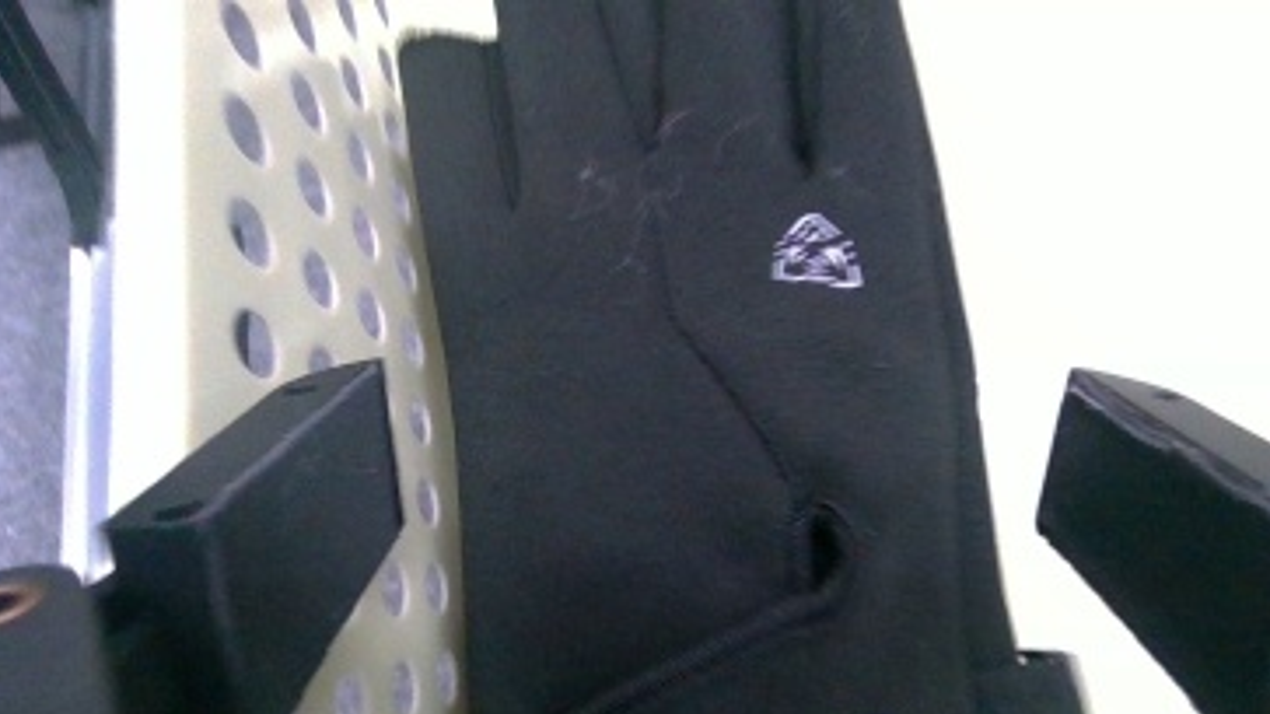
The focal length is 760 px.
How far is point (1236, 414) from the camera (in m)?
0.143
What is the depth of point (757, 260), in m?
0.121
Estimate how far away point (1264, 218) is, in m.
0.151
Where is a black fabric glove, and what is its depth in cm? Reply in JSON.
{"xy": [746, 666], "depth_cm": 10.8}
